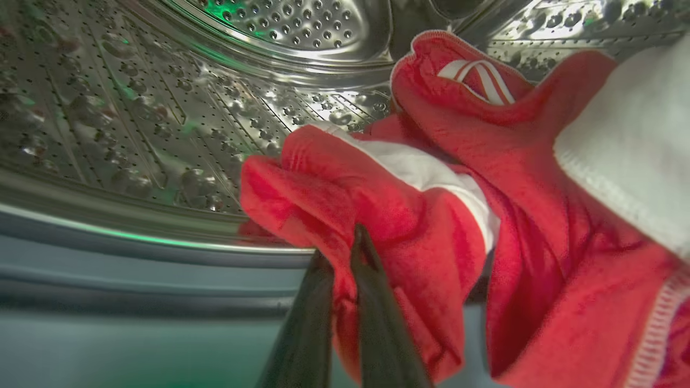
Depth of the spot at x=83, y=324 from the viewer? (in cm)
Depth: 9.7 cm.
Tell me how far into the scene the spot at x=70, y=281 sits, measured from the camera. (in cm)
Somewhere near 10.0 cm.
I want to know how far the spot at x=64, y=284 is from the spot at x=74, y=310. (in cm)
About 1.1 cm, straight-line.
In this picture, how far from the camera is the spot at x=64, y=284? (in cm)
It's about 9.9 cm away.
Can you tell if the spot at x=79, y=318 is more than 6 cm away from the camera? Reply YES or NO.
YES
